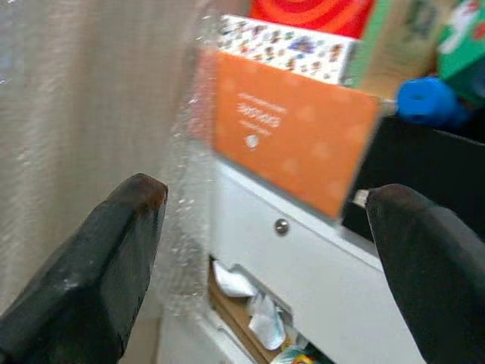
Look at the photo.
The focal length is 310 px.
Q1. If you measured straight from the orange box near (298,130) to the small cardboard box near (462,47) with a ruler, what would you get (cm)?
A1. 18.5

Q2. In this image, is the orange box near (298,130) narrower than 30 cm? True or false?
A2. true

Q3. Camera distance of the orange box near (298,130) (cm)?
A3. 35.4

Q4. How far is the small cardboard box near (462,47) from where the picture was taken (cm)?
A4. 31.7

